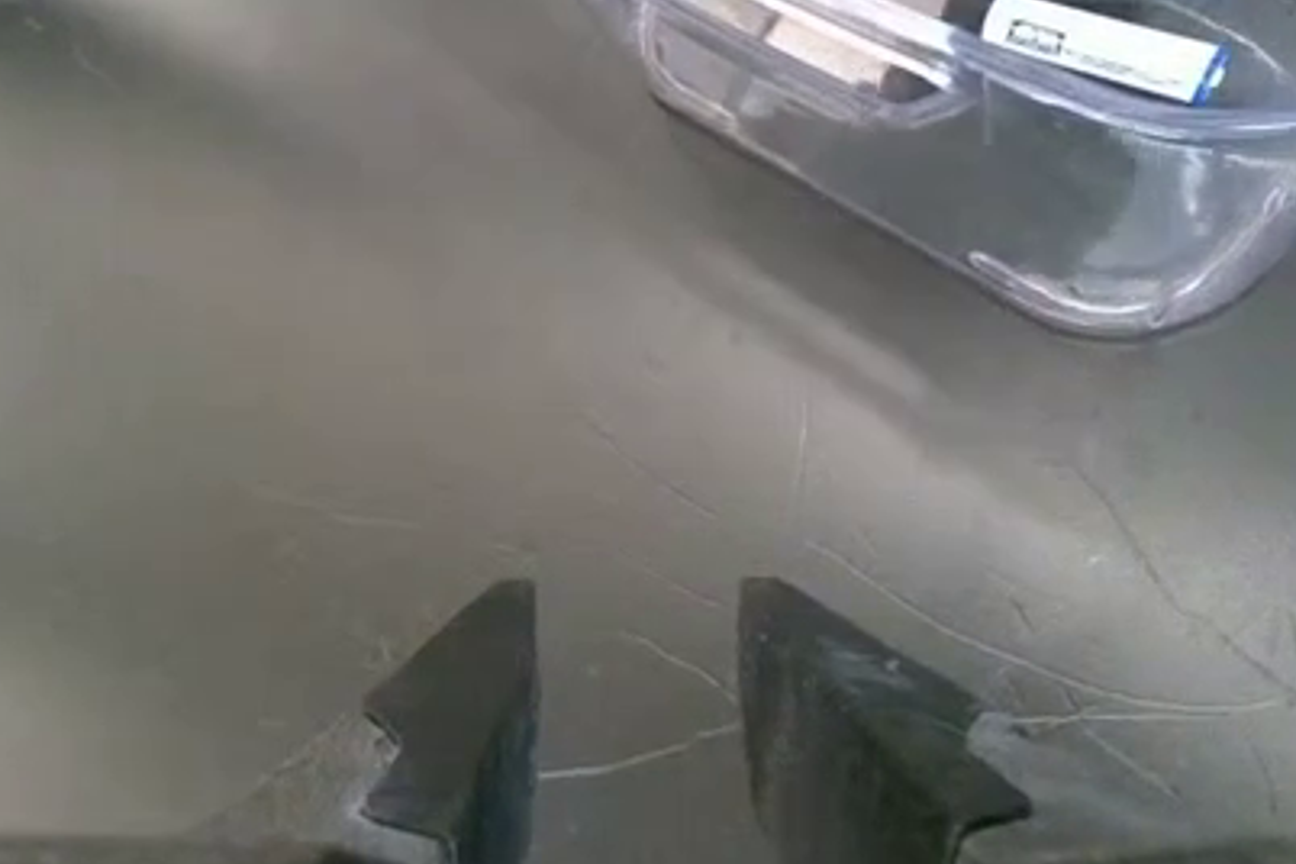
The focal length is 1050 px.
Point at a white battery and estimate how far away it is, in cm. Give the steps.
Position in the image: (1136, 56)
Edge pixels: (988, 18), (1219, 79)
Span in pixels = sqrt((1219 - 988)^2 + (79 - 18)^2) = 239 px
Real span: about 4.4 cm
Distance = focal length * real span / span in pixels = 1050 * 4.4 / 239 = 19.3 cm
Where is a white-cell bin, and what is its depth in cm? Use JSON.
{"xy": [1113, 201], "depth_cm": 20.4}
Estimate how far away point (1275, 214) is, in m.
0.193
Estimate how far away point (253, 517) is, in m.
0.274
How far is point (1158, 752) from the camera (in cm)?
18.6
